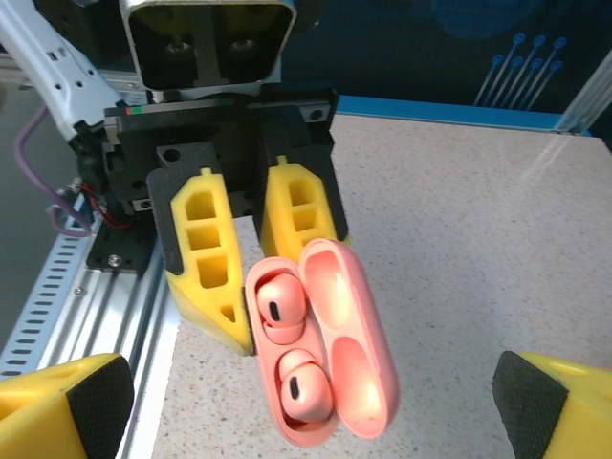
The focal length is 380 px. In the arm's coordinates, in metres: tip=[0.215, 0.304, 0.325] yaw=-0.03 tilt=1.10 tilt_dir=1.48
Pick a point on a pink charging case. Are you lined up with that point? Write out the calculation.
Pink charging case: pixel (342, 335)
Where the gripper would land if lowered vertically: (305, 391)
Error right in the image ≈ 0.011 m
Error up in the image ≈ 0.014 m
Image right, in the arm's axes = (cos(yaw), sin(yaw)) = (cos(-0.03), sin(-0.03)) = (1.000, -0.030)
Image up, in the arm's axes = (-sin(yaw), cos(yaw)) = (0.030, 1.000)
Move = error right × image right + error up × image up = 0.011 × (1.000, -0.030) + 0.014 × (0.030, 1.000) = (0.011, 0.014) m
Goal = tip + move = (0.215, 0.304) + (0.011, 0.014) = (0.226, 0.318) m
Distance to move = √(0.011² + 0.014²) = 0.018 m
Lined up (within 0.02 m)? 0.018 < 0.02, so yes
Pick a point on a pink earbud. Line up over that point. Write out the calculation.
Pink earbud: pixel (281, 296)
Where the gripper would land if lowered vertically: (305, 391)
Error right in the image ≈ -0.008 m
Error up in the image ≈ 0.026 m
Image right, in the arm's axes = (cos(yaw), sin(yaw)) = (cos(-0.03), sin(-0.03)) = (1.000, -0.030)
Image up, in the arm's axes = (-sin(yaw), cos(yaw)) = (0.030, 1.000)
Move = error right × image right + error up × image up = -0.008 × (1.000, -0.030) + 0.026 × (0.030, 1.000) = (-0.007, 0.026) m
Goal = tip + move = (0.215, 0.304) + (-0.007, 0.026) = (0.208, 0.330) m
Distance to move = √((-0.007)² + 0.026²) = 0.027 m
Lined up already (within 0.02 m)? 0.027 ≥ 0.02, so no
